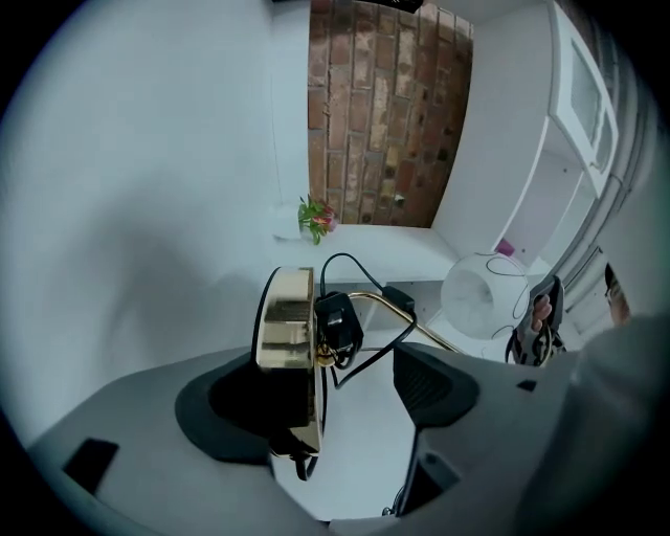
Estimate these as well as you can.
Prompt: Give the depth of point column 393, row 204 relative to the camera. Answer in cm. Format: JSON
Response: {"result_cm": 54.0}

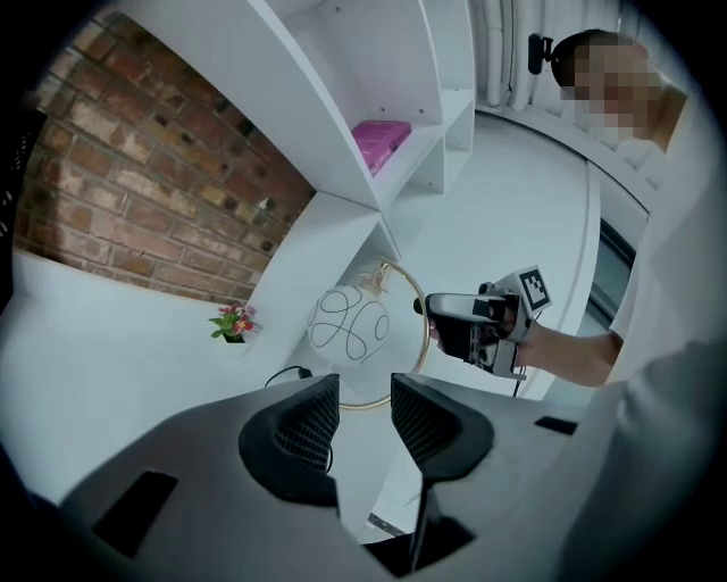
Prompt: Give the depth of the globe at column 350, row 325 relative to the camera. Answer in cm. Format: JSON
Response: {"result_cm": 22.1}

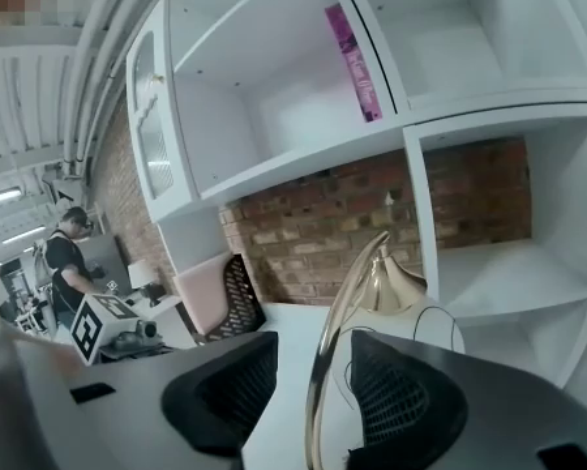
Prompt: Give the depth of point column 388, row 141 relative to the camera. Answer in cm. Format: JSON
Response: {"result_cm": 27.1}

